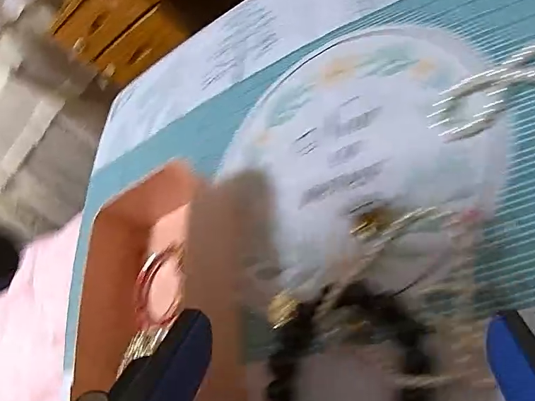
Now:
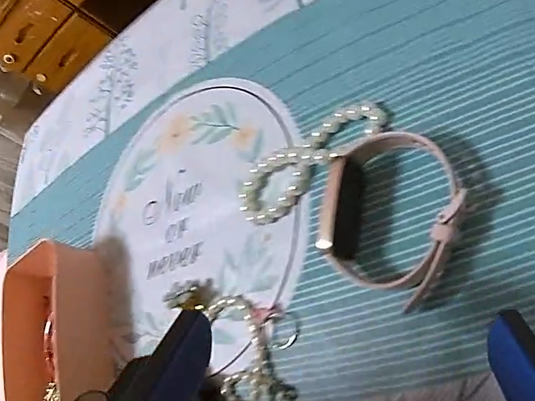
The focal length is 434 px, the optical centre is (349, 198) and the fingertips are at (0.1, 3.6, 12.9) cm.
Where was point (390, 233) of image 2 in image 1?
out of view
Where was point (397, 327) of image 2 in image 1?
out of view
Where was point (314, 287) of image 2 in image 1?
[525, 190]
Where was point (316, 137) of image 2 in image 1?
[510, 65]
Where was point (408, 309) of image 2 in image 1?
out of view
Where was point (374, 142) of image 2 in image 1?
out of view
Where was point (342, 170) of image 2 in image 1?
out of view
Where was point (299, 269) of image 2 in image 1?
[506, 175]
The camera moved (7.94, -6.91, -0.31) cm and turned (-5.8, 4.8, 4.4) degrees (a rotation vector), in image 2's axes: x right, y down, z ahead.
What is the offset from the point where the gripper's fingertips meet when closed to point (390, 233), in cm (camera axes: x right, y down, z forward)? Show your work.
In image 1: out of view, so can't triangulate
Depth ≈ 18.5 cm
Right of the camera = (x − centre x) × depth ÷ focal length = (390 − 349) × 18.5 ÷ 434 = 1.7 cm
Down from the camera = (y − centre y) × depth ÷ focal length = (233 − 198) × 18.5 ÷ 434 = 1.5 cm
From the fingertips = (right, down, depth) − fingertips = (1.7, 1.5, 18.5) − (0.1, 3.6, 12.9) = (1.6, -2.1, 5.6) cm
Between the fingers? no
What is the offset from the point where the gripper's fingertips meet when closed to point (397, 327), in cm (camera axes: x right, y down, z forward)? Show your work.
In image 1: out of view, so can't triangulate
Depth ≈ 17.2 cm
Right of the camera ≈ 2.0 cm
Down from the camera ≈ 5.3 cm
From the fingertips = (right, down, depth) − fingertips = (2.0, 5.3, 17.2) − (0.1, 3.6, 12.9) = (1.9, 1.7, 4.3) cm
Between the fingers? no
